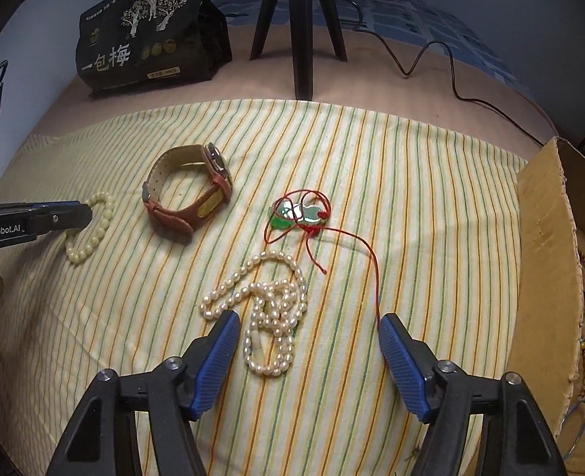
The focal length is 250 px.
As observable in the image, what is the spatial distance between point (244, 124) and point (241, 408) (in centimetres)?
18.9

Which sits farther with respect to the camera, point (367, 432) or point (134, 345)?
point (134, 345)

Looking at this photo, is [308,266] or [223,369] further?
[308,266]

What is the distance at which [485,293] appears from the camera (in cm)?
11.8

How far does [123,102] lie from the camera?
0.744 feet

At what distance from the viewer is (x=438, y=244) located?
13.3 centimetres

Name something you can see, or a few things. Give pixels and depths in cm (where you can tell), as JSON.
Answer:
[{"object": "pearl strand", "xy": [270, 307]}, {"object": "green pendant", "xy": [299, 213], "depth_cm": 14.3}, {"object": "watch", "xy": [190, 192], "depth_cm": 15.5}, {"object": "cardboard box", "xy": [546, 250]}, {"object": "bead bracelet", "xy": [99, 232]}]

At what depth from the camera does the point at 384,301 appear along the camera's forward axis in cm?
12.1

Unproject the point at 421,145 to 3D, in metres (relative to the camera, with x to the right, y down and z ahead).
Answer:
(0.100, -0.074, 0.171)

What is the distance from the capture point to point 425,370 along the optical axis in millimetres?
67

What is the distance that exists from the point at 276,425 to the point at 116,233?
0.155m

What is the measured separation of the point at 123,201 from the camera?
15.6 cm

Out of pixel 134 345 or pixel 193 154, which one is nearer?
pixel 134 345

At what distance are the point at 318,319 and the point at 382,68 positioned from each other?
0.288 meters

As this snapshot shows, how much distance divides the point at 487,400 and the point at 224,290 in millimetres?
127

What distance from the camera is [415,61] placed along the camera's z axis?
0.837ft

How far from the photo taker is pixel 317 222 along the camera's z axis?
0.140m

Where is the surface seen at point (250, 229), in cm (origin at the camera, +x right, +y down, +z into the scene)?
(-2.4, -0.5, 14.1)
